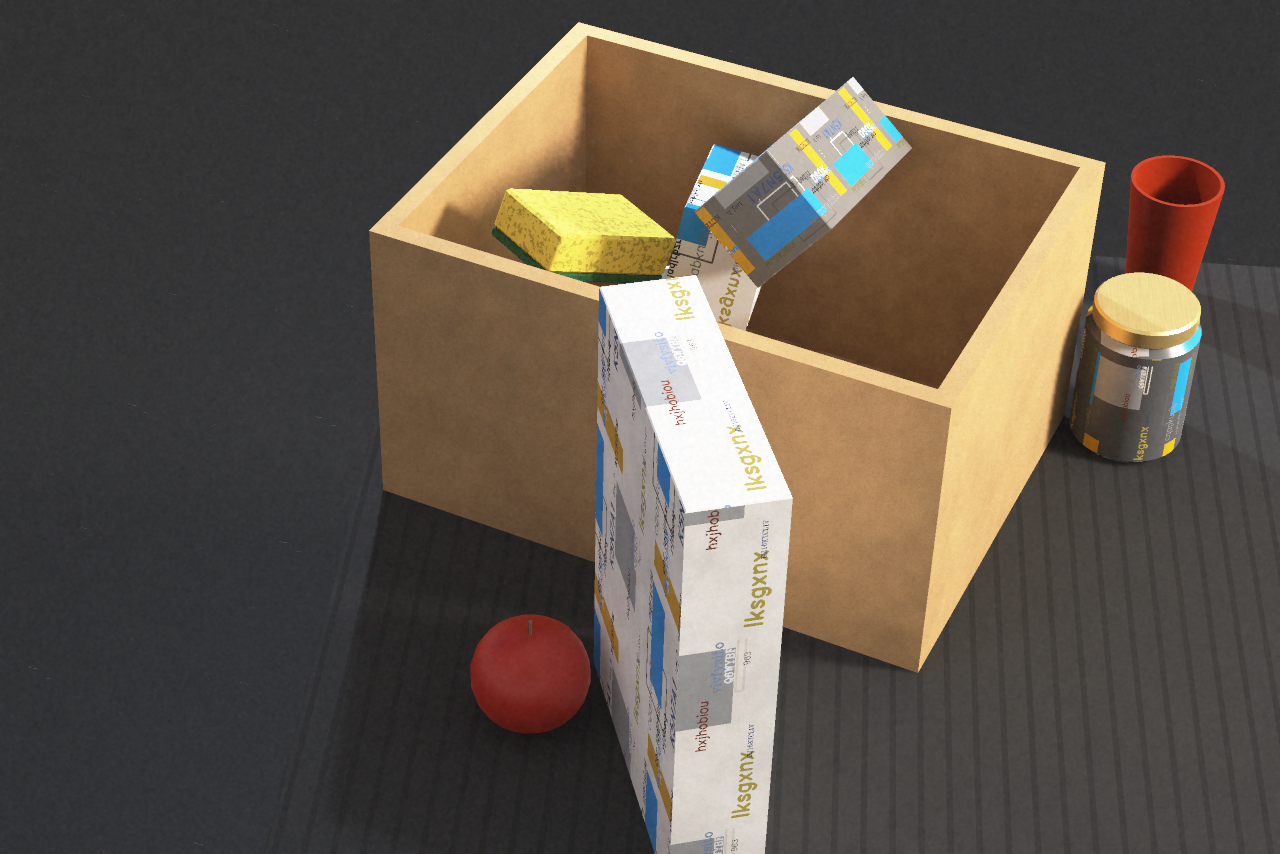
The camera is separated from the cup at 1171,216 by 1.9 m.
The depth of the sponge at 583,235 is 1.7 m.
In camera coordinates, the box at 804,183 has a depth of 1.6 m.
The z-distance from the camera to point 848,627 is 1.7 m.
